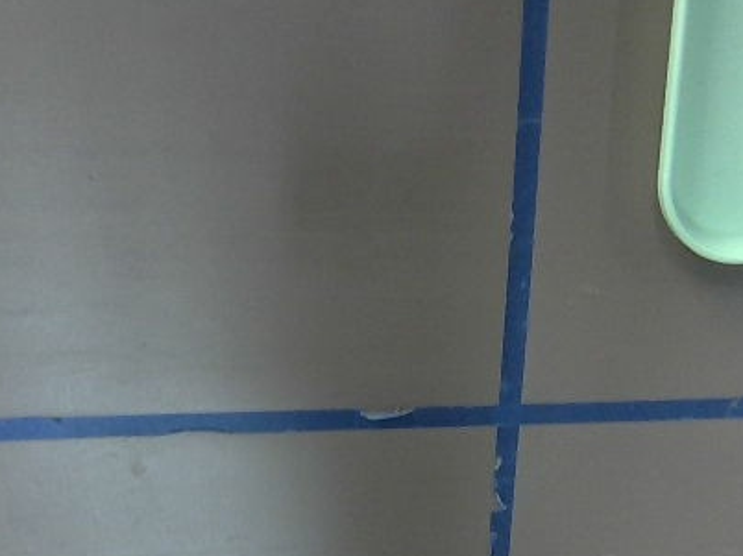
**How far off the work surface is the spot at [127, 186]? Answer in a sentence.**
Measured up from the work surface, the spot at [127, 186] is at 0.0 cm.

